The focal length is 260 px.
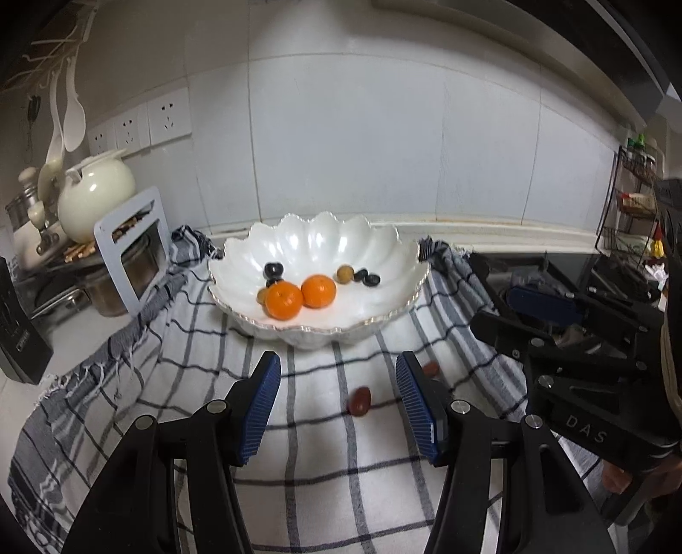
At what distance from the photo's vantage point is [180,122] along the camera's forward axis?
31.9 centimetres

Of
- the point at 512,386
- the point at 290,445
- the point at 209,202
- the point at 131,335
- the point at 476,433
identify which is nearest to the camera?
the point at 476,433

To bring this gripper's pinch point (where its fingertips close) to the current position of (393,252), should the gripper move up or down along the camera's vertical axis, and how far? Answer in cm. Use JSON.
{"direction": "up", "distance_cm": 9.0}

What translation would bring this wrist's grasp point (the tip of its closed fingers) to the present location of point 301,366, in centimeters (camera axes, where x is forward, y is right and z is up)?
(14.2, -3.8, -4.9)

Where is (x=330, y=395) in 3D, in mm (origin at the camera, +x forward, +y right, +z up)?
(243, -7, -105)

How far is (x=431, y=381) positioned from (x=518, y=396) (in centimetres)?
20.6

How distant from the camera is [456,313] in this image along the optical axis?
323 millimetres

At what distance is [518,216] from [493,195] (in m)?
0.108

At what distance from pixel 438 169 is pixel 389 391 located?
15.74 inches

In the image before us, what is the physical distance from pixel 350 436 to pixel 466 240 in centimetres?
46.6

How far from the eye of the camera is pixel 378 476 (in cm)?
17.4

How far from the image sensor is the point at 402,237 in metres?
0.493

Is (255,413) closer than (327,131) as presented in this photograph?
Yes

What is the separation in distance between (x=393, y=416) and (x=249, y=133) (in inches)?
17.62

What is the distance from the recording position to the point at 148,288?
1.140 feet

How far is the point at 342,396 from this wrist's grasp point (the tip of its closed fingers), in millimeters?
133

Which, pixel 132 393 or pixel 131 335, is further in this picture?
pixel 131 335

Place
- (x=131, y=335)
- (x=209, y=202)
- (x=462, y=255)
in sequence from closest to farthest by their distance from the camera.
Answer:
1. (x=131, y=335)
2. (x=209, y=202)
3. (x=462, y=255)

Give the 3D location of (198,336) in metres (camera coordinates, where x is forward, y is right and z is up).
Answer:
(0.303, -0.180, -0.062)

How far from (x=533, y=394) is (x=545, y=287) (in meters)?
0.323

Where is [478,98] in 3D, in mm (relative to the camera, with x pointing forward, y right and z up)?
(341, 264, 358)

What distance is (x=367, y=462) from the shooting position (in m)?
0.186

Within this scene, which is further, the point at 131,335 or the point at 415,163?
the point at 415,163

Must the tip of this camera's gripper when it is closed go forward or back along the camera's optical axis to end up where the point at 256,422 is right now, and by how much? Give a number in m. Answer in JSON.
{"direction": "back", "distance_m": 0.050}

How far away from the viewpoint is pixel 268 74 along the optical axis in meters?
0.302

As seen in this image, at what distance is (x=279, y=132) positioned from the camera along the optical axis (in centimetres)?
36.8

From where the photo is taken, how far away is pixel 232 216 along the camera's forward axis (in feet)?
1.460
